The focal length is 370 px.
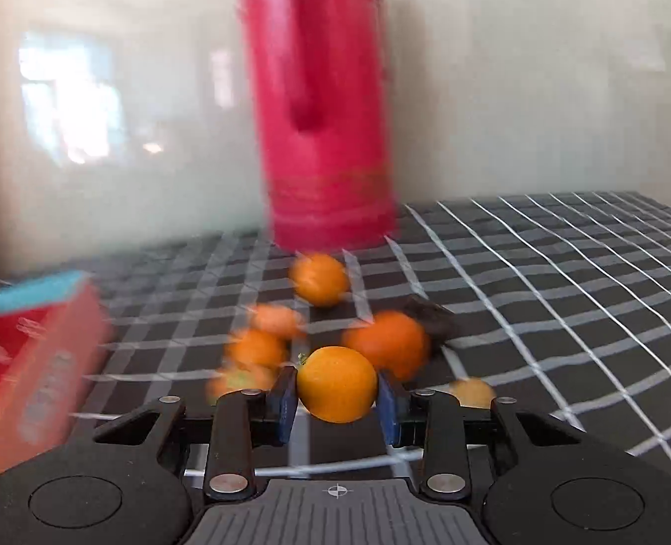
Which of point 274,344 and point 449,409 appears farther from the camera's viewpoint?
point 274,344

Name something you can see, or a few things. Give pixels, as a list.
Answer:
- red box (16, 376)

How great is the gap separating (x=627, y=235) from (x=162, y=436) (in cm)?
47.4

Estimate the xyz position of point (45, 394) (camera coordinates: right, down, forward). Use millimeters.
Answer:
(-167, 68, 156)

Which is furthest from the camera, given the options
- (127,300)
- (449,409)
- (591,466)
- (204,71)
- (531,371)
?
(204,71)

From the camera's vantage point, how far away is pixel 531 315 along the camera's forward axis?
0.235m

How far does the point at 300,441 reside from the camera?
0.168 m

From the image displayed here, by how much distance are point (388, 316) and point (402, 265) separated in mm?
138

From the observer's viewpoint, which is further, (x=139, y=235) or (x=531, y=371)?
(x=139, y=235)

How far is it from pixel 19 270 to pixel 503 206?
78.7cm

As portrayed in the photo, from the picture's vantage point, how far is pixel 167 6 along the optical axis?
36.6 centimetres

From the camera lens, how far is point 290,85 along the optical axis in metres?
0.275

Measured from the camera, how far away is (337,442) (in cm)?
16.5

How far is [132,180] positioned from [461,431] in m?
0.524

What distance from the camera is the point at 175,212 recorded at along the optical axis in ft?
1.587

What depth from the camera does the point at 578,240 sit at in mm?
337

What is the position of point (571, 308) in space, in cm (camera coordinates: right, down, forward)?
(17.6, 2.5, 23.4)

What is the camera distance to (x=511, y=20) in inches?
15.78
